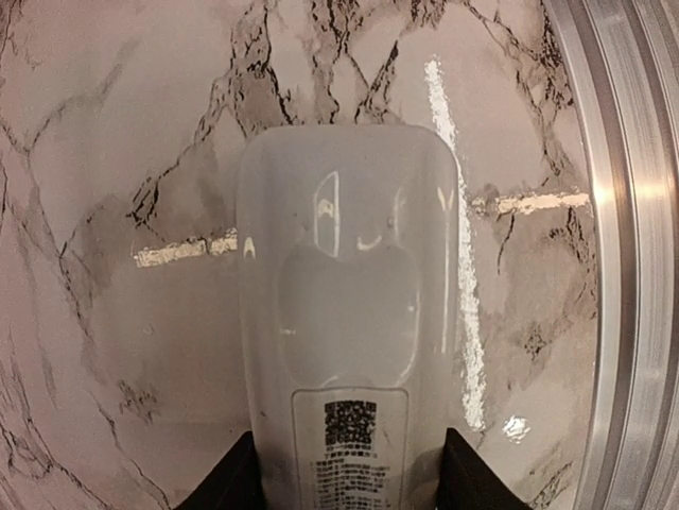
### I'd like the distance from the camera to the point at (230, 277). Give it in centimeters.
Roughly 9.0 centimetres

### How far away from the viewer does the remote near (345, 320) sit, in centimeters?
Roughly 7.1 centimetres

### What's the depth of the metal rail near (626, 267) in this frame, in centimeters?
Roughly 9.0 centimetres

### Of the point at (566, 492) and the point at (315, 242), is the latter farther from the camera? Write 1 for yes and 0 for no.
0

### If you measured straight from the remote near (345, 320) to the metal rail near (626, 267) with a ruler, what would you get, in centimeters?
Roughly 9.2 centimetres

